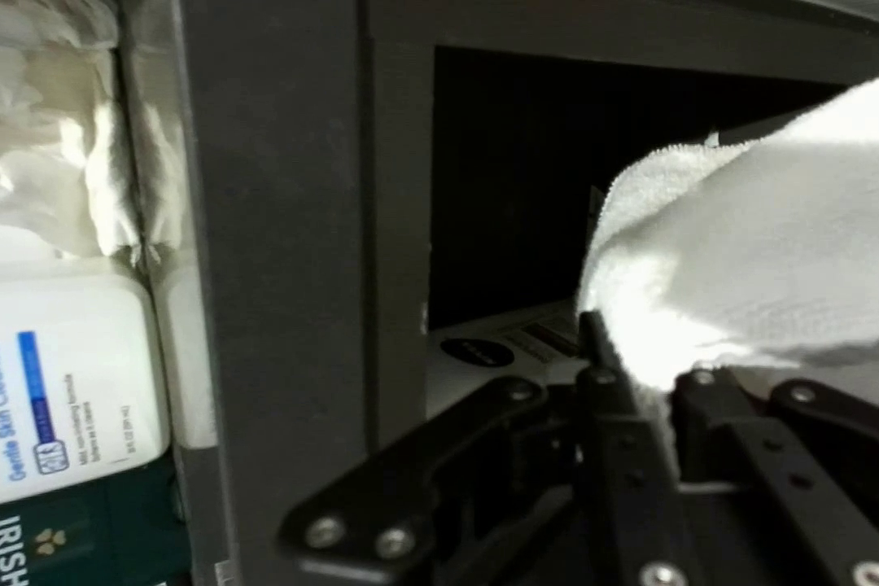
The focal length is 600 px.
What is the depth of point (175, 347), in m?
0.27
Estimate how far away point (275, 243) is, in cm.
14.0
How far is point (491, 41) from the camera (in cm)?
15.7
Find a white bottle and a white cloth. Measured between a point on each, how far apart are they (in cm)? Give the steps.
White bottle: pixel (80, 428), depth ≈ 26.3 cm
White cloth: pixel (811, 253), depth ≈ 14.5 cm
Difference in the image plane ≈ 27.2 cm
Depth difference = 26.3 − 14.5 = 11.8 cm
Distance = √(difference in the image plane² + depth difference²) = √(27.2² + 11.8²) = 29.6 cm
